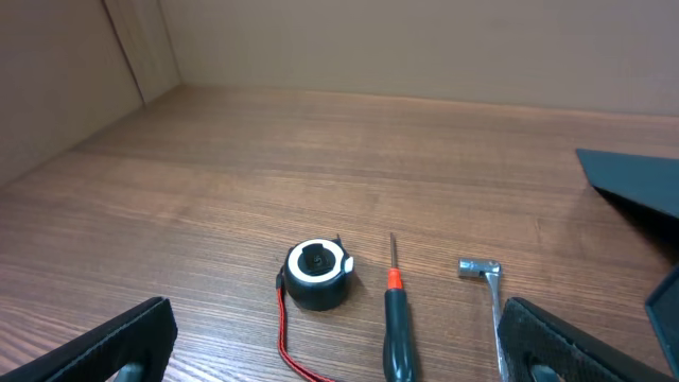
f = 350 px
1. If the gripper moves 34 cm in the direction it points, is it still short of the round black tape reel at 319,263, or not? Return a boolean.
False
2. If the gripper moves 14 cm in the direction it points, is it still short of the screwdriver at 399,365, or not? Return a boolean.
False
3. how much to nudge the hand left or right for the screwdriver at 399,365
3.8 cm to the right
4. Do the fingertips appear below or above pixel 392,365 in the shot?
Above
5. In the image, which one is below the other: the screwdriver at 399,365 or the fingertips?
The screwdriver at 399,365
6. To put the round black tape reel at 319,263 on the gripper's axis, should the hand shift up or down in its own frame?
Down
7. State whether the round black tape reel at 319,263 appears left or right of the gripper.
Left
